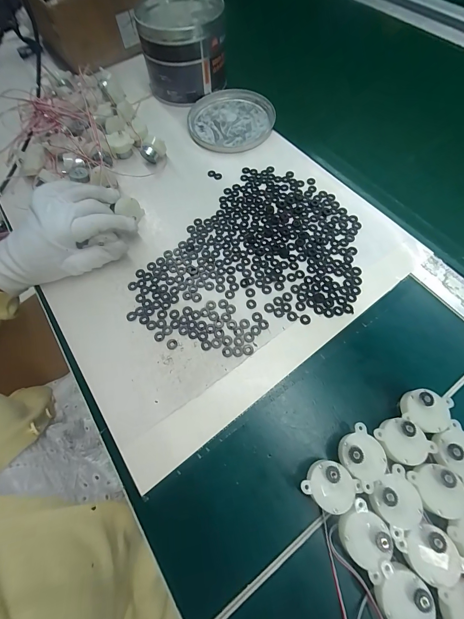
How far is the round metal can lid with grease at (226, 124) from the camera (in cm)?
44.0
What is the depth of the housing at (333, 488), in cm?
21.9
